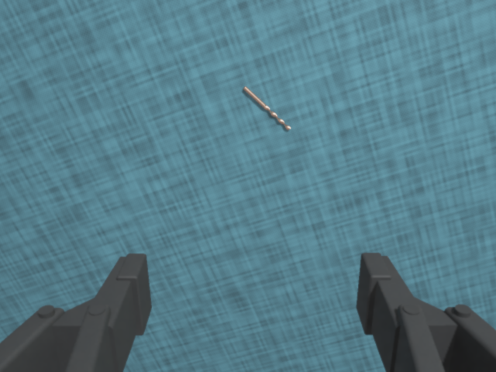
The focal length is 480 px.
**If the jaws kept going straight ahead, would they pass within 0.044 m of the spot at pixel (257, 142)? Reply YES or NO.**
YES.

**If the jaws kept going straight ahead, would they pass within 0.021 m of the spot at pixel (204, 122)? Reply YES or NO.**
NO.

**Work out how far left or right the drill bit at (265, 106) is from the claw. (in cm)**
right: 1.1

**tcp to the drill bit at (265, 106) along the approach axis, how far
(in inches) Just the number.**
10.0

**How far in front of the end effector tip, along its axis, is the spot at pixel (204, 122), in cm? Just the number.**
25.9

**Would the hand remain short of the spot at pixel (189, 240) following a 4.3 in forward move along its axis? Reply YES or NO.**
YES.

